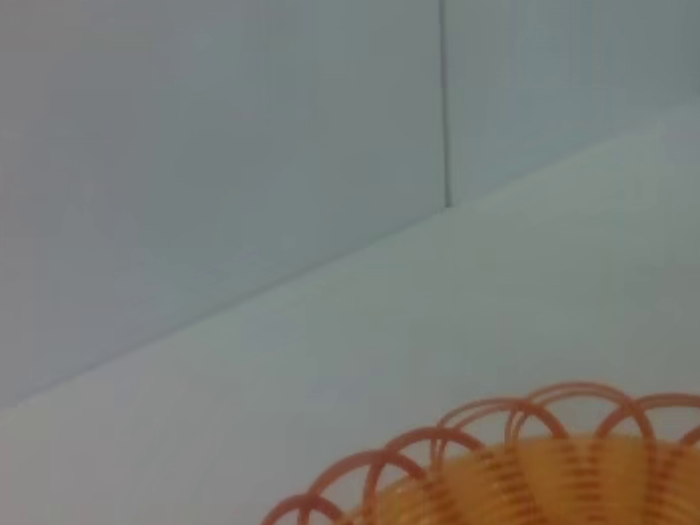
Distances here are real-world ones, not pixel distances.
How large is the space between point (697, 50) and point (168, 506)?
609mm

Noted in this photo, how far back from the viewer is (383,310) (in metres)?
0.58

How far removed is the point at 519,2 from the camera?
0.71 meters

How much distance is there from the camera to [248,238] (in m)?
0.59

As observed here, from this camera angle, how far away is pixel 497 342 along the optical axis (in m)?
0.54

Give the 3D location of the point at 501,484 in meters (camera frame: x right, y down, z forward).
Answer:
(0.046, 0.068, 0.375)

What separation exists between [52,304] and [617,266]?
0.912 ft

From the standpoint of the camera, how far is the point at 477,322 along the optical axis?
56.0cm

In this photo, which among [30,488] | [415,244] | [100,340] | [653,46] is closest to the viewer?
[30,488]

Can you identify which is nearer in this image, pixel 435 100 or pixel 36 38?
pixel 36 38

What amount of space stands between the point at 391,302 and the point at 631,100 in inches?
13.03

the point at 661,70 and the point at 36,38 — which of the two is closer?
the point at 36,38

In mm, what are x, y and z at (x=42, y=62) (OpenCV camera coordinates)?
(-121, -79, 479)

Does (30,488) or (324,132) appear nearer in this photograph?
(30,488)

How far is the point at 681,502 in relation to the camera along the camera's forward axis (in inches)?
14.94

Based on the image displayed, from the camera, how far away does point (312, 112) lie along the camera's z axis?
1.978 feet

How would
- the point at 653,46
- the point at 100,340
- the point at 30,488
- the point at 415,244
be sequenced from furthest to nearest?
the point at 653,46, the point at 415,244, the point at 100,340, the point at 30,488

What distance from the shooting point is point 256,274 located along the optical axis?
0.60 metres

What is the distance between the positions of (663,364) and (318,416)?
14.5 centimetres

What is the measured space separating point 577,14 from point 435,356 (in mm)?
322

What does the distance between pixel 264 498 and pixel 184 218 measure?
0.17 meters

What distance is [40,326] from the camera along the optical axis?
513 millimetres

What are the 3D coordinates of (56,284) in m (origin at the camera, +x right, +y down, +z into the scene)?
(-0.123, 0.009, 0.514)
